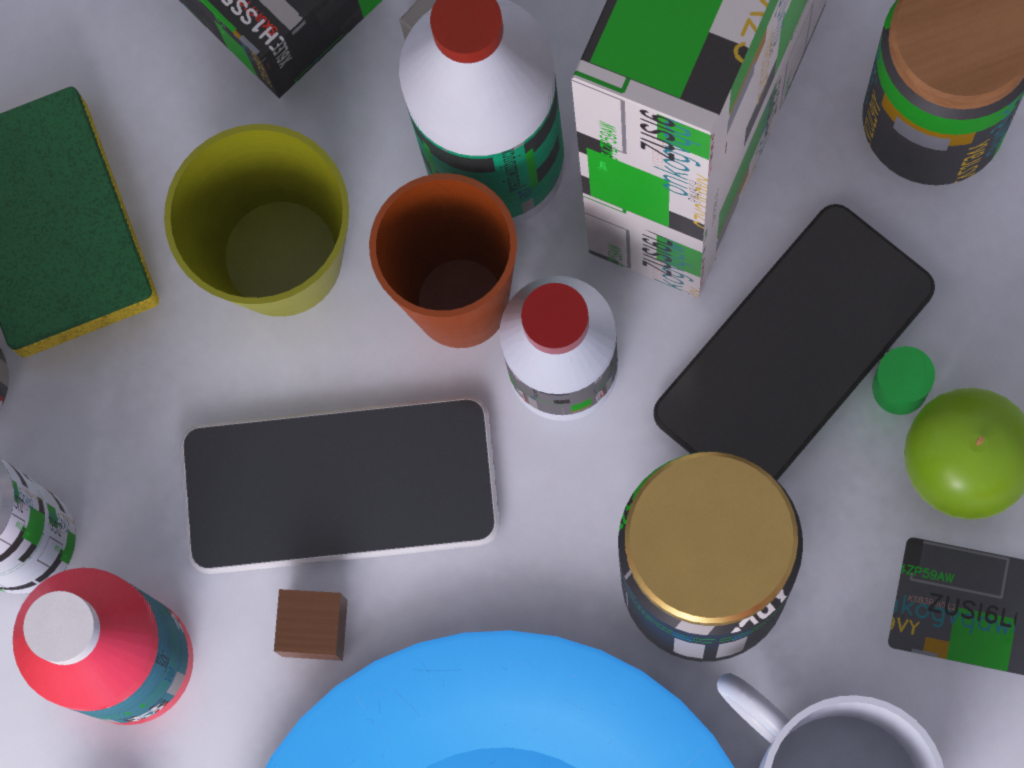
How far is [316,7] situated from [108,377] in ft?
0.682

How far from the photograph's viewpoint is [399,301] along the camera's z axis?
3.833 ft

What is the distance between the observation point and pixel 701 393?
1.259m

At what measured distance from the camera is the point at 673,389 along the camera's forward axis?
1.260 metres

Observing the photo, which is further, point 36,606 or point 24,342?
point 24,342

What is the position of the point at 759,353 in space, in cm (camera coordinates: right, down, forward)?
(11.9, -1.5, 126.1)

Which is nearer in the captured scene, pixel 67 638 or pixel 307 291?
pixel 67 638

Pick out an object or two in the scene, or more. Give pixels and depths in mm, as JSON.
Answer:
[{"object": "bottle", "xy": [560, 347], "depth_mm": 1160}, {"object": "cylinder", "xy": [903, 380], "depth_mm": 1230}]

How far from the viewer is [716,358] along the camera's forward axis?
4.140 ft

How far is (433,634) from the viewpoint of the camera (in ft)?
4.105

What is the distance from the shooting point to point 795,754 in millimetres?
1227

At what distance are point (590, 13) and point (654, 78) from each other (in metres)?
0.304

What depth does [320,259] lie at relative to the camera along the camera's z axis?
4.220 ft

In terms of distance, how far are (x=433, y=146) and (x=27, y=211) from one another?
0.226 m

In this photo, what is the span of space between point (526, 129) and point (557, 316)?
0.275 feet

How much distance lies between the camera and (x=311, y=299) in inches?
49.33

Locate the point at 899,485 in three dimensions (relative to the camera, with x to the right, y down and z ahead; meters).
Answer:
(0.185, 0.049, 1.253)

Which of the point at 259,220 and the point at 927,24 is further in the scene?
the point at 259,220
